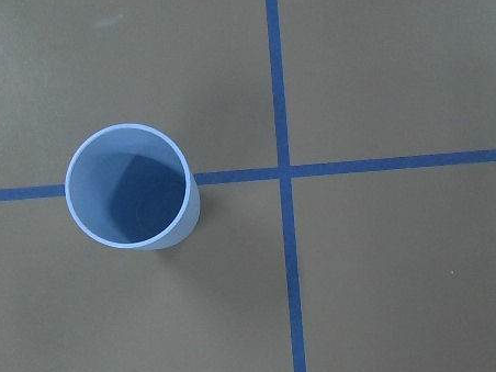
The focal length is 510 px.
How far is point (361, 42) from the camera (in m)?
0.432
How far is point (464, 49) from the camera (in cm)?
43.0
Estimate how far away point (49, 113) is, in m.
0.432
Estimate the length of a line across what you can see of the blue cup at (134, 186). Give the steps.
True size ~ 8.3 cm
Endpoints: (65, 186), (196, 186)
Size in pixels = 196 - 65 = 131 px
